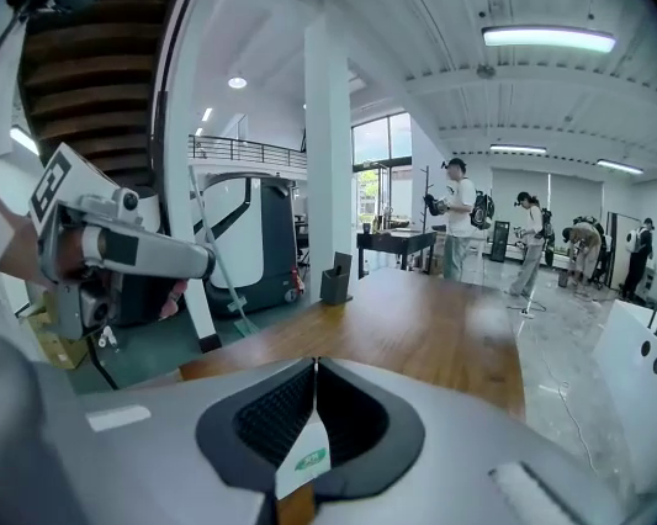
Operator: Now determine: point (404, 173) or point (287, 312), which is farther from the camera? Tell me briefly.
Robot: Point (404, 173), I'd say.
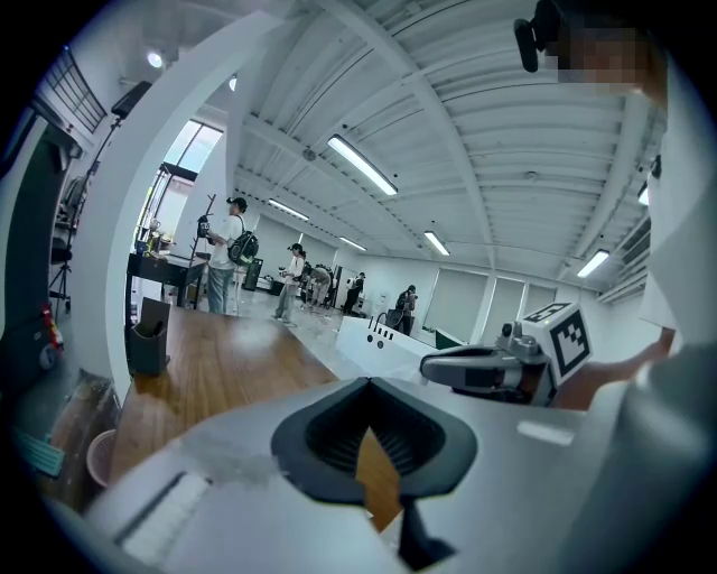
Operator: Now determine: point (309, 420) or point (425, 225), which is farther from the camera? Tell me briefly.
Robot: Point (425, 225), I'd say.
